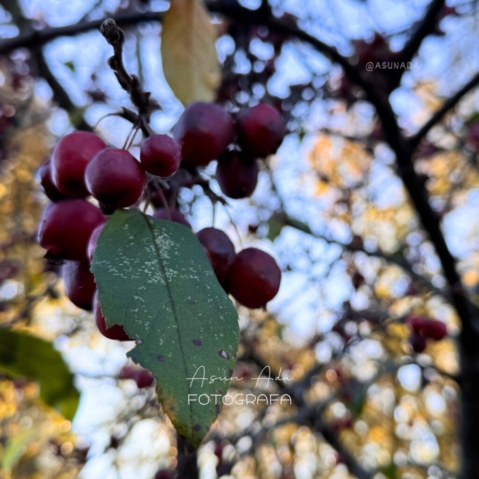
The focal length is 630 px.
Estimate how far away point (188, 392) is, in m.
0.136
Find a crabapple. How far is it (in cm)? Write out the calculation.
Pixel: (68, 228)
Endpoints: (45, 256), (89, 202)
Size in the image = √((89 − 45)² + (256 − 202)²) = 70 px
True size ≈ 1.9 cm
Distance = focal length × true size / size in the image = 630 × 1.9 / 70 = 17.1 cm
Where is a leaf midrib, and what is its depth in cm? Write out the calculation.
Pixel: (172, 304)
Endpoints: (145, 216), (191, 431)
Size in the image = √((191 − 145)² + (431 − 216)²) = 220 px
True size ≈ 5.2 cm
Distance = focal length × true size / size in the image = 630 × 5.2 / 220 = 14.9 cm
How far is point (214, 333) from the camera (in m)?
0.144
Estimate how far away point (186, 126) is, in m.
0.182
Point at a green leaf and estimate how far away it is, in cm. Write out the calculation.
Pixel: (168, 313)
Endpoints: (126, 210), (212, 420)
Size in the image = √((212 − 126)² + (420 − 210)²) = 227 px
True size ≈ 5.2 cm
Distance = focal length × true size / size in the image = 630 × 5.2 / 227 = 14.4 cm
